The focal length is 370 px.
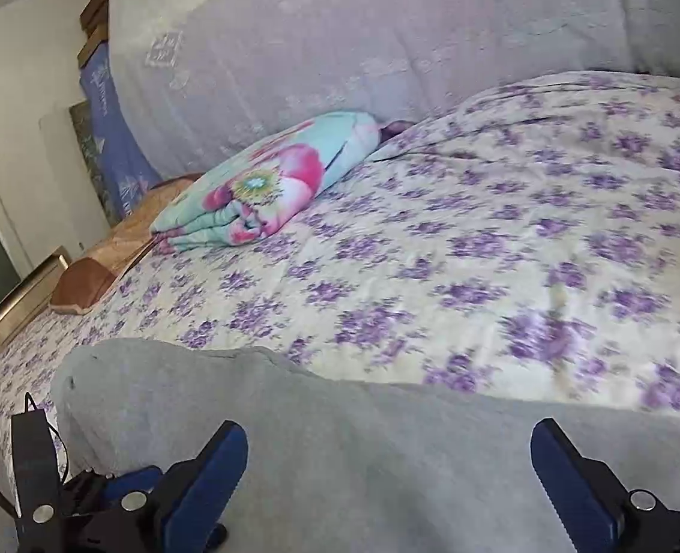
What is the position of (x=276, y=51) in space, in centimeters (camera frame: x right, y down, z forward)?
(-17.9, -57.8, 81.8)

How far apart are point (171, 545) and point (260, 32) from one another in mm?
1029

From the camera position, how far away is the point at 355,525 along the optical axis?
0.17 metres

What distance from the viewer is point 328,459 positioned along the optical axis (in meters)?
0.21

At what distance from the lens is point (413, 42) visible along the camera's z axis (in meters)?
0.68

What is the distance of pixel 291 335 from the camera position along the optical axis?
377 millimetres

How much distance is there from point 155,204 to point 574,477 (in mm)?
1129

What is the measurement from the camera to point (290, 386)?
273mm

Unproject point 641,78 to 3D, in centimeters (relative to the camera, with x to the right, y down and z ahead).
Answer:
(51.9, -39.1, 43.2)

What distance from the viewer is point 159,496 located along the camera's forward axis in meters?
0.07

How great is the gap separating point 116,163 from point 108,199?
0.26 meters

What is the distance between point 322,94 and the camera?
0.85m

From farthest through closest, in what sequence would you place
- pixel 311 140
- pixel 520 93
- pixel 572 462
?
pixel 311 140
pixel 520 93
pixel 572 462

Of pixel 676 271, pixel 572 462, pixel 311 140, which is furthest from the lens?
pixel 311 140

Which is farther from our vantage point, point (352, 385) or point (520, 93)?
point (520, 93)

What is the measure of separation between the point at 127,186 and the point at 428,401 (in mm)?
1697

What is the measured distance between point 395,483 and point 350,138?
71.1 cm

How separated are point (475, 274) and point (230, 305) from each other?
1.003 ft

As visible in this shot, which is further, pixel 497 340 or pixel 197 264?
pixel 197 264

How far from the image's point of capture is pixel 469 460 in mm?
175

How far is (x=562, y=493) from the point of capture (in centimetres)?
7.2

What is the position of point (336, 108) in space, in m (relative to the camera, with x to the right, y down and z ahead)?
(-0.020, -0.417, 0.855)

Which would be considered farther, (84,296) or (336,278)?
(84,296)
